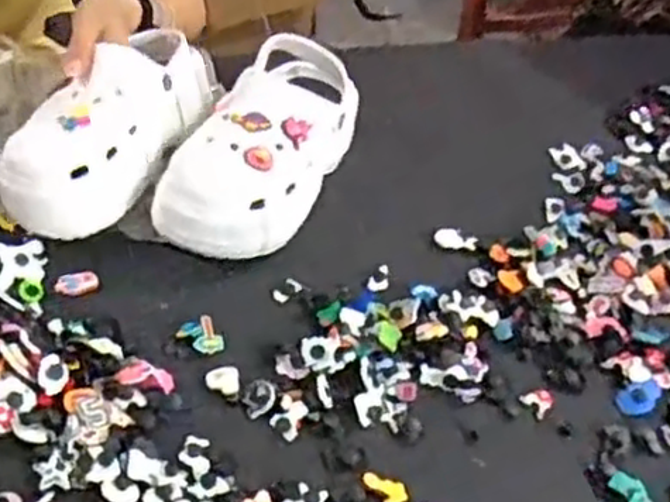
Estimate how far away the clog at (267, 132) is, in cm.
79.5
